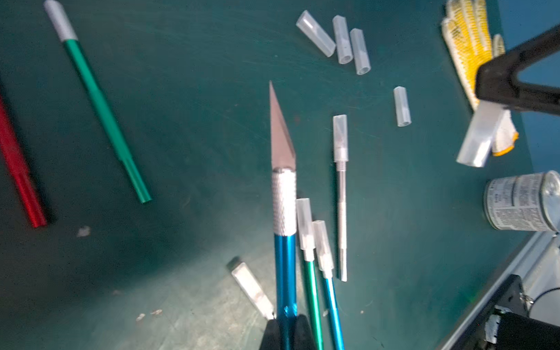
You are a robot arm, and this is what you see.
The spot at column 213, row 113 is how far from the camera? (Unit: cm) ~16.8cm
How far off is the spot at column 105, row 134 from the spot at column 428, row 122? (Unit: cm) ~31.6cm
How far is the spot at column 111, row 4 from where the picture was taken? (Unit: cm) ~14.8cm
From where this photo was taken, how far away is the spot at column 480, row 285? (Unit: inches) ~12.0in
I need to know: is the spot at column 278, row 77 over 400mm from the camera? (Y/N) N
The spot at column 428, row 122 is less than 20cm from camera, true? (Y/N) N
